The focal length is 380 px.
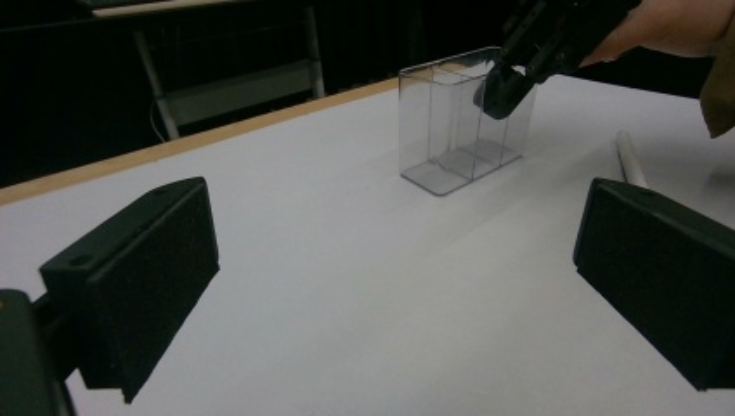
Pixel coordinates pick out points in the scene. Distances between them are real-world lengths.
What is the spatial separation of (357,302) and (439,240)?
87 mm

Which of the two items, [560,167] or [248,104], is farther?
[248,104]

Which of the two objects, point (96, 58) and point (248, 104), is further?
point (248, 104)

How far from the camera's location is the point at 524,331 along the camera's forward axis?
221 millimetres

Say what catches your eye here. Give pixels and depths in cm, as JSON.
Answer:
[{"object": "container", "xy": [451, 130], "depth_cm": 31.5}, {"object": "white stick", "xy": [628, 156], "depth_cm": 36.2}]

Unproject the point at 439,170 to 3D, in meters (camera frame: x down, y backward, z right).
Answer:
(-0.034, -0.339, 0.064)

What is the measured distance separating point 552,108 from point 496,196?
0.814 feet

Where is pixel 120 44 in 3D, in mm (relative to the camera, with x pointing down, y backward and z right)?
(-671, -1523, -1009)

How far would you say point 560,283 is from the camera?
250 mm

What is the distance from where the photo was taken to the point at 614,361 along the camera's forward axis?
0.201 m

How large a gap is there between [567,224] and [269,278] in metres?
0.237

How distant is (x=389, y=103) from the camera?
558 mm

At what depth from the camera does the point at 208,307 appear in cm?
25.4

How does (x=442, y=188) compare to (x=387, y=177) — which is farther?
(x=387, y=177)

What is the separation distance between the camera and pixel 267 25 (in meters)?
2.094

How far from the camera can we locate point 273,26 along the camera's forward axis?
2.101m

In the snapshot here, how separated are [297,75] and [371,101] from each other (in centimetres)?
152.2

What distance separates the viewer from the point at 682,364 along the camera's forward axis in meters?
0.067
